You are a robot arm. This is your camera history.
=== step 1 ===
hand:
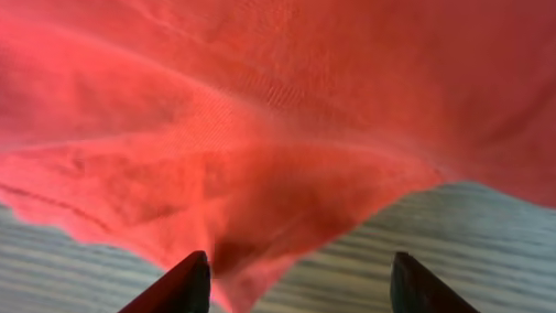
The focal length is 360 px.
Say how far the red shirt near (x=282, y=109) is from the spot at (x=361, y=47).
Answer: approx 2.7 cm
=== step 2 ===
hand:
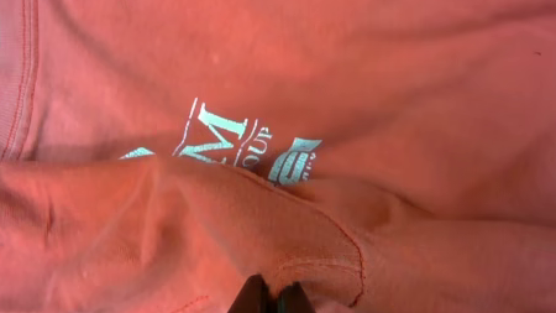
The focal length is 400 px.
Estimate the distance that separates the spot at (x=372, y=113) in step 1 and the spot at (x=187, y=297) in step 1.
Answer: Straight line: 6.5 cm.
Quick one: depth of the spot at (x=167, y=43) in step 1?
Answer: The spot at (x=167, y=43) in step 1 sits about 9.8 cm away.
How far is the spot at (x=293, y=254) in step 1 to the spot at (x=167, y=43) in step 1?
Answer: Straight line: 7.9 cm.
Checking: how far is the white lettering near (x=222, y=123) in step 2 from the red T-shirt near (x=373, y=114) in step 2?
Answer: Roughly 6.8 cm in a straight line.
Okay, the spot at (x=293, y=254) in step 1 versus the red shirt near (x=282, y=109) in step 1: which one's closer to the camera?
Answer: Going with the red shirt near (x=282, y=109) in step 1.
